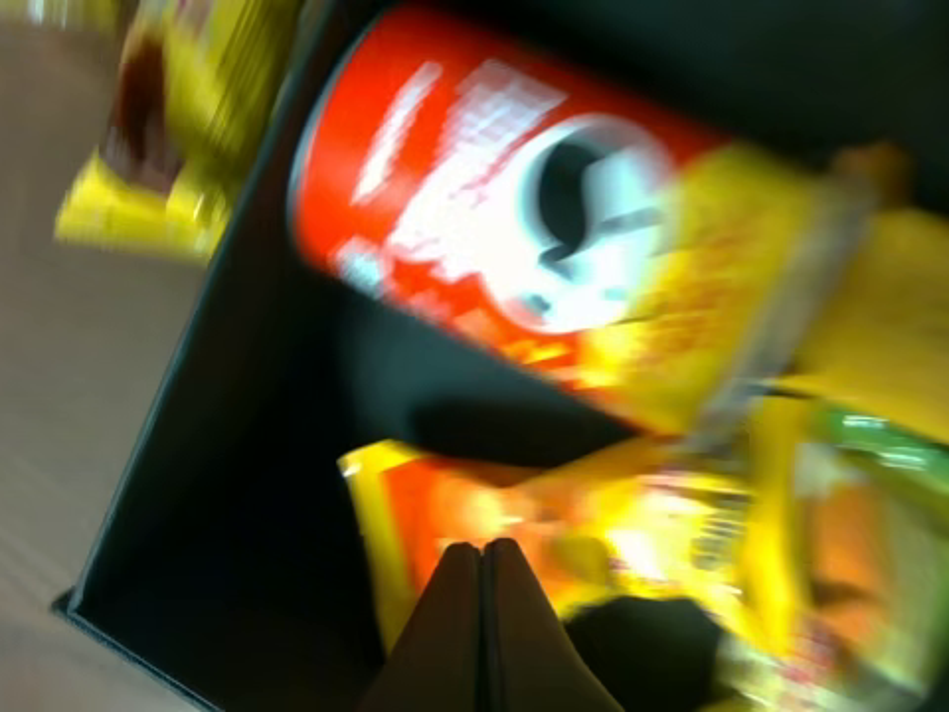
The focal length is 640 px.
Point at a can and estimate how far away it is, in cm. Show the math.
Location: (594, 236)
Endpoints: (317, 111), (798, 333)
Span in the image = sqrt((798 - 317)^2 + (333 - 111)^2) = 530 px
Actual span: about 10.0 cm
Distance = focal length * actual span / span in the image = 640 * 10.0 / 530 = 12.1 cm
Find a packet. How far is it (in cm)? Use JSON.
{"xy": [151, 198], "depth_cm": 18.1}
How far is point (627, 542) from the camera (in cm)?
15.4
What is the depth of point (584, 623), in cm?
19.5
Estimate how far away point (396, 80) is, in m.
0.122
